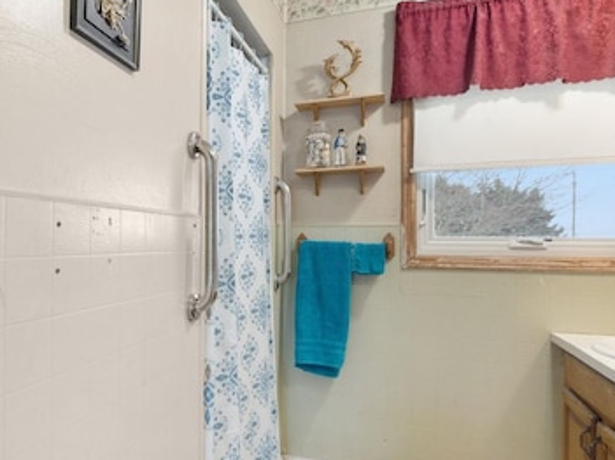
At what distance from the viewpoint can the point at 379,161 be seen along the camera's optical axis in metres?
2.32

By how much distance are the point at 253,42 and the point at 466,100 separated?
3.31 feet

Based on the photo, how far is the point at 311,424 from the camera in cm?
233

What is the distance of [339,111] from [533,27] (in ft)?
2.81

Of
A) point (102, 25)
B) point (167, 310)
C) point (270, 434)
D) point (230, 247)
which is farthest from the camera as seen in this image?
point (270, 434)

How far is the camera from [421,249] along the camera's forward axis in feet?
7.52

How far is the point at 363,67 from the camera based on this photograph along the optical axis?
234 centimetres

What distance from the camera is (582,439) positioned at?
183 centimetres

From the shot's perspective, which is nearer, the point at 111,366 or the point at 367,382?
the point at 111,366

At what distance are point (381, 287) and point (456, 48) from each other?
1148mm

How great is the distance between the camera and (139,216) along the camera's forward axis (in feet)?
3.40

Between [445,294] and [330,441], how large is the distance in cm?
93

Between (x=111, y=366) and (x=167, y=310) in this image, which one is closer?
(x=111, y=366)

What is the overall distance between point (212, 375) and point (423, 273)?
1.20 metres

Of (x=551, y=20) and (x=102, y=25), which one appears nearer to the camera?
(x=102, y=25)

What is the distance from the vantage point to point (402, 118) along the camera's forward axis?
2.29 m

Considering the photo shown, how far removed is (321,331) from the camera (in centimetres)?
225

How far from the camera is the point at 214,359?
148 centimetres

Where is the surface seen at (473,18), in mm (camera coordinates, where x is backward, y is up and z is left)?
(-2212, 944, -705)

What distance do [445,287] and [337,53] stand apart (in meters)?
1.26

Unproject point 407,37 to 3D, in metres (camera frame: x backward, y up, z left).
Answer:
(-2.23, 0.89, -0.43)

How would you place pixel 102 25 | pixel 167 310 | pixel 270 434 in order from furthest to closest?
pixel 270 434 > pixel 167 310 > pixel 102 25

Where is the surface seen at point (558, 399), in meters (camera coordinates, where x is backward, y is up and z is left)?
(-2.15, -0.73, -1.03)
